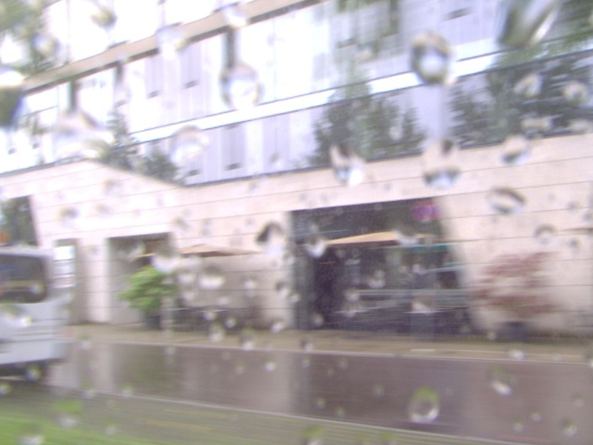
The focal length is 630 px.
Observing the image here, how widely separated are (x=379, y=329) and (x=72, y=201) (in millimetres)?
15959

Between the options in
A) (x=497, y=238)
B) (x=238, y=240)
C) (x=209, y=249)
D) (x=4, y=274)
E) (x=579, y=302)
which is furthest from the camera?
(x=238, y=240)

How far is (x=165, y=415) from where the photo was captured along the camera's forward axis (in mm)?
8298

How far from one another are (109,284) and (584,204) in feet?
62.2

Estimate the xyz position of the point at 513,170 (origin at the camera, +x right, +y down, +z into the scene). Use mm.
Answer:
(5618, -1327, 15979)

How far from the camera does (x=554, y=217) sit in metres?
15.2

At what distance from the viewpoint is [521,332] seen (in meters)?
14.1

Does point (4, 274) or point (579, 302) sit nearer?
point (4, 274)

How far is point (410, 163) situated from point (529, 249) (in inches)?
168

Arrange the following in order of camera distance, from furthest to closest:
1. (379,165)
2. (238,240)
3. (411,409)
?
(238,240) > (379,165) > (411,409)

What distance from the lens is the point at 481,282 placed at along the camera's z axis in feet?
47.2

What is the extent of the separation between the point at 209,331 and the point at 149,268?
4271 mm

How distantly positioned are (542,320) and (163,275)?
44.7ft

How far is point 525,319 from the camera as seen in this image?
50.8 ft

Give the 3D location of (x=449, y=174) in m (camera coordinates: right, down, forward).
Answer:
(4.21, -1.28, 17.11)

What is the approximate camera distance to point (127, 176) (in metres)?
26.1

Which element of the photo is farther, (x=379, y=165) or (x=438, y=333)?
(x=379, y=165)

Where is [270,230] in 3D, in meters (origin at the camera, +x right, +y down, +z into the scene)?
(-0.82, 0.27, 21.18)

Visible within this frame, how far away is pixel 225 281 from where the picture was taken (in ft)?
73.4

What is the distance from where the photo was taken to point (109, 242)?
26.9 metres

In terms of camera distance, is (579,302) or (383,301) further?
(383,301)

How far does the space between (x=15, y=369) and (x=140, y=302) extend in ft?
41.0

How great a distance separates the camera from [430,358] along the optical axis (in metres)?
12.9
